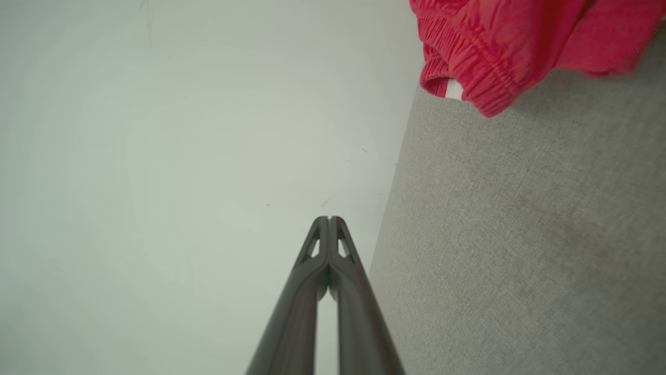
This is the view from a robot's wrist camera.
Operator: So how far away from us is the surface at 311,88 in this picture, in centimeters?
Robot: approximately 44.8 centimetres
Operator: So how far away from us is the surface at 578,102 in this picture, in centimeters?
Robot: approximately 12.3 centimetres
Operator: So how far away from us is the surface at 570,173 in this picture, in centimeters?
Robot: approximately 12.5 centimetres
Operator: So how far away from us is the surface at 611,180 in this picture, in centimeters?
Robot: approximately 10.6 centimetres
Operator: So how far away from us is the surface at 128,123 in this picture, in centimeters?
Robot: approximately 45.2 centimetres
Operator: So how far away from us is the surface at 547,170 in this picture, in centimeters?
Robot: approximately 13.9 centimetres
Operator: What's the distance to the surface at 503,299 from the camera position, in centimeters?
Robot: approximately 16.2 centimetres
Operator: How far is the surface at 611,180 to the surface at 547,170, in centimeters?
Robot: approximately 3.4 centimetres
